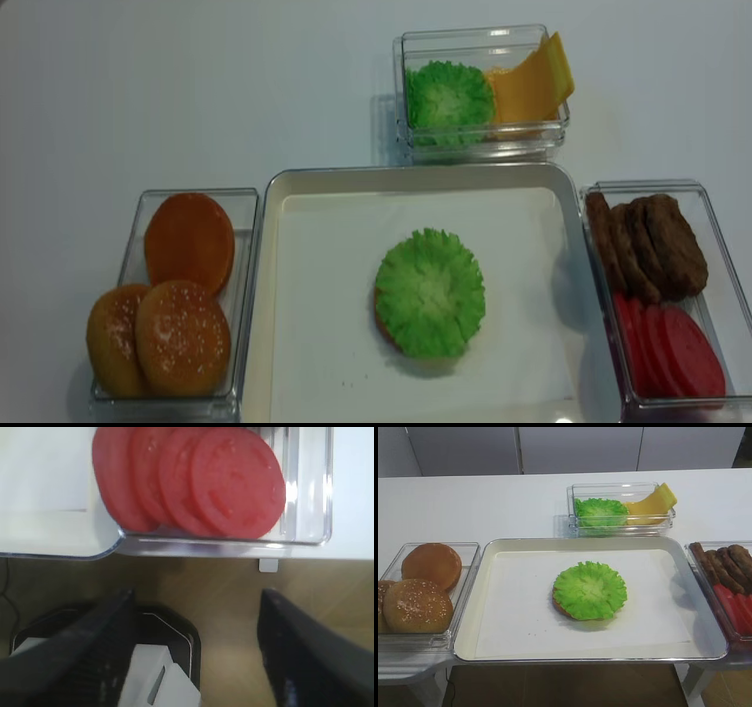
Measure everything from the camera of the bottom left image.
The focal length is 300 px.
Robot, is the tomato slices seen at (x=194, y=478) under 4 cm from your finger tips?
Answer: no
